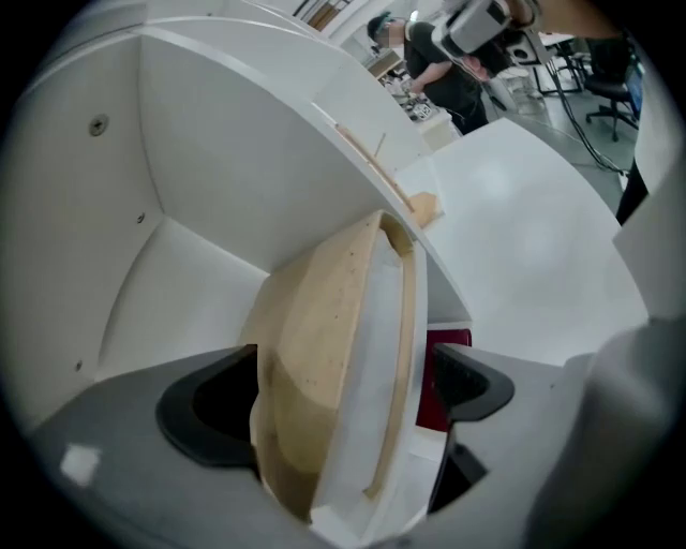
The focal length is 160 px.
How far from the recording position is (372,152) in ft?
1.978

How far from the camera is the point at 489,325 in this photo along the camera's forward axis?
22.2cm

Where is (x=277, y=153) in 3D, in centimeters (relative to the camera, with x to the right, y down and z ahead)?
(-4.0, -7.1, 7.9)

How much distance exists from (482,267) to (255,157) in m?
0.392

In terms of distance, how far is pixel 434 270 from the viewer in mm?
148

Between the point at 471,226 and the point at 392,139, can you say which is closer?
the point at 471,226

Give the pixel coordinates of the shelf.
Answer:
[214,162]

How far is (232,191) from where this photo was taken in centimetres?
10.8

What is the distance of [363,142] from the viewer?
22.35 inches

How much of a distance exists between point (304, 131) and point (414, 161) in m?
0.748

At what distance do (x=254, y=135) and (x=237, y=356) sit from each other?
126 mm

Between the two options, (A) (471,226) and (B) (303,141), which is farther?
(A) (471,226)

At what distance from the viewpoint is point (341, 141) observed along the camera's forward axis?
7.6cm

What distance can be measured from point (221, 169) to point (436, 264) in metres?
0.195

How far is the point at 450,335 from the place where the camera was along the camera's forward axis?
0.220 meters

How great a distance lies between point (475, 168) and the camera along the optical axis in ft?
1.209

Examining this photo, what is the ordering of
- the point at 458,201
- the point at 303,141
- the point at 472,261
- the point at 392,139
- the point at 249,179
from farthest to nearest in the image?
the point at 392,139 > the point at 458,201 > the point at 472,261 > the point at 249,179 > the point at 303,141

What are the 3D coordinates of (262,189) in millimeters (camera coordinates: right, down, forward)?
(-61, -62, 104)
